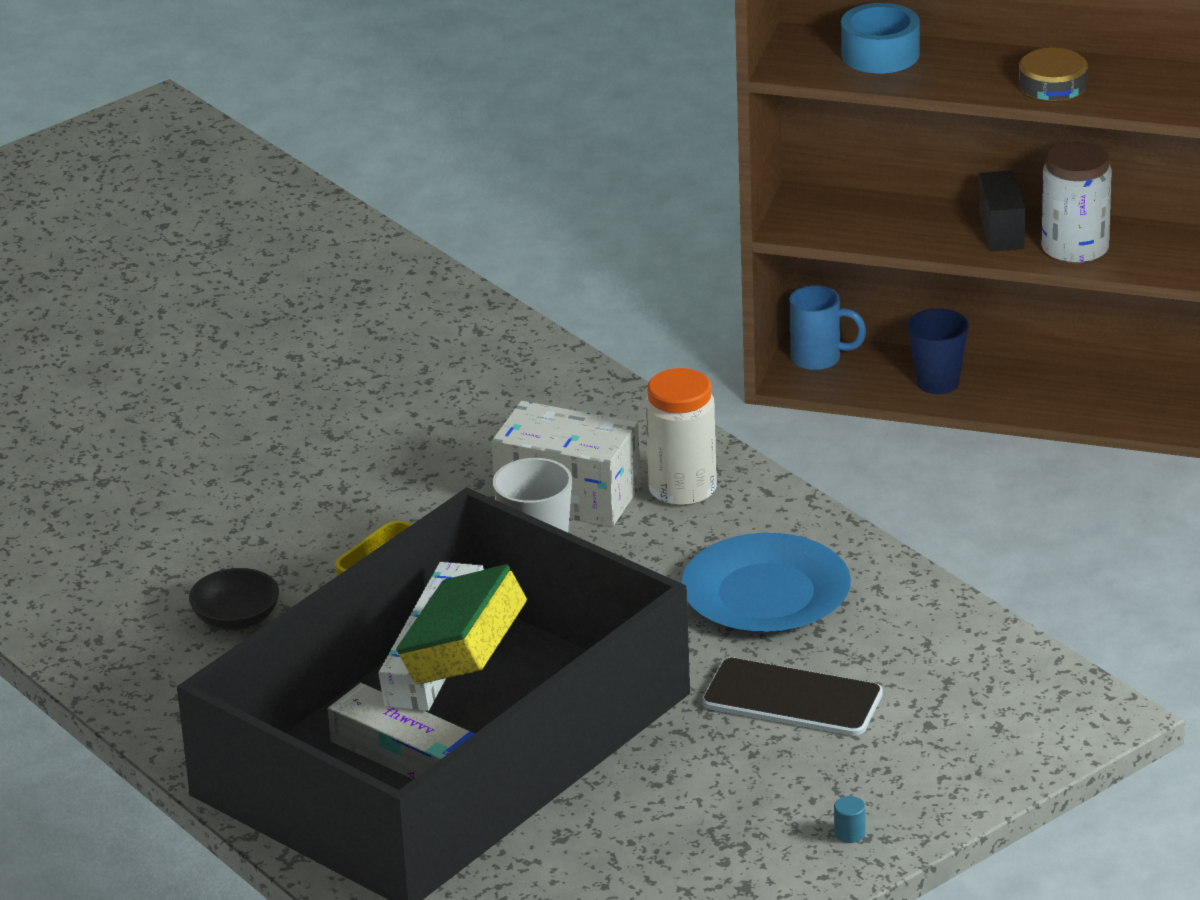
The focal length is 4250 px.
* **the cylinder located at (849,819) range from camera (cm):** 364
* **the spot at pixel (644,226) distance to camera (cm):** 603
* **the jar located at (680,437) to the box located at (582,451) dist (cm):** 9
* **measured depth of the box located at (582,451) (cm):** 404
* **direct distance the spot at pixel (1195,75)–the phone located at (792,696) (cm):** 176
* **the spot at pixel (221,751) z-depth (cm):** 368
